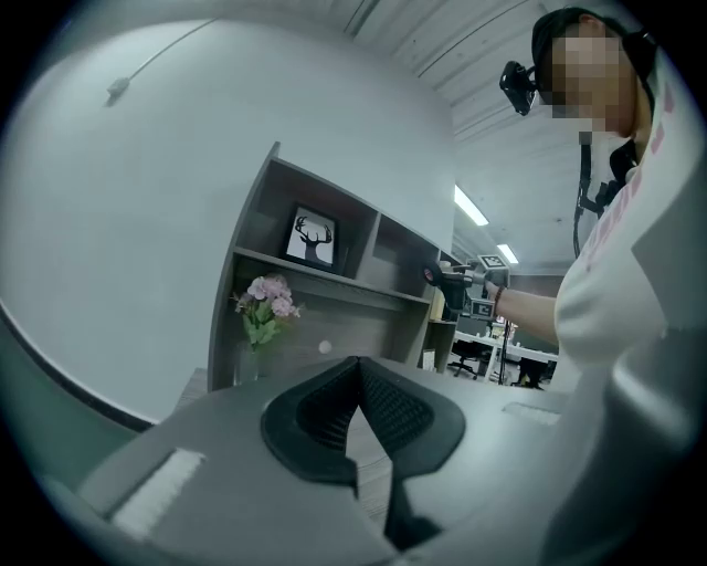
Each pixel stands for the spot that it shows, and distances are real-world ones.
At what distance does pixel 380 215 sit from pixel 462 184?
8.115 feet

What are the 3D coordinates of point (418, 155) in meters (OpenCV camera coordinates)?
(0.335, -0.662, 0.755)

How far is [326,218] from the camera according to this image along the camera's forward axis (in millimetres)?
499

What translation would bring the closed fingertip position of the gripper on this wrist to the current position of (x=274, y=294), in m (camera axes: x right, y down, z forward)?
(-0.194, -0.014, 0.245)

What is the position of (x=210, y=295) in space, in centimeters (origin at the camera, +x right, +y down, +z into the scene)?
(-39.5, 5.0, 36.6)

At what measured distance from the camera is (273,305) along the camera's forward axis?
0.35 meters

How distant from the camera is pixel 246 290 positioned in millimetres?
386

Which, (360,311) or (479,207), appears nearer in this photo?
(360,311)

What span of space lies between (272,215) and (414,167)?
731mm

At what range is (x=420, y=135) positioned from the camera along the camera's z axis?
0.78 metres

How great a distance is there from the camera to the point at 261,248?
41.2 centimetres

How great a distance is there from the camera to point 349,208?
18.16 inches

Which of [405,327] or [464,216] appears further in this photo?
[464,216]

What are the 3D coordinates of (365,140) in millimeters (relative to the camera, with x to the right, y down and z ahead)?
(38, -587, 599)

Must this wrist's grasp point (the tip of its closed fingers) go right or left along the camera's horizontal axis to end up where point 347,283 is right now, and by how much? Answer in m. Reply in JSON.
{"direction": "left", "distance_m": 0.030}

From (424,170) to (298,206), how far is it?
728mm

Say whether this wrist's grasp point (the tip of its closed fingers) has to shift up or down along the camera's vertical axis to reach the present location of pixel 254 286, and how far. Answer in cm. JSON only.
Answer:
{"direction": "up", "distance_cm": 3.3}

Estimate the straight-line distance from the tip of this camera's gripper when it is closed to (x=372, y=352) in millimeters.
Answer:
577

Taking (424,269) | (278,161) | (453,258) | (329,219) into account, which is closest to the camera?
(278,161)

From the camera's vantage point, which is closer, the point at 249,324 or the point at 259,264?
the point at 249,324

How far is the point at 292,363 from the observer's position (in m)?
0.47

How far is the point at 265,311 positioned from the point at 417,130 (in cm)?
117.7

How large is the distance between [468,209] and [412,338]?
219.2 centimetres

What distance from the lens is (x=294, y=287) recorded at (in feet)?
1.50

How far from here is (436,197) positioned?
32.17 inches

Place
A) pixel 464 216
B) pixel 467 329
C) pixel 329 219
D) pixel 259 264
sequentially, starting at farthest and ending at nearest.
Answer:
pixel 464 216 → pixel 467 329 → pixel 329 219 → pixel 259 264

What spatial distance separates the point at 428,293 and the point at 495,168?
2264 millimetres
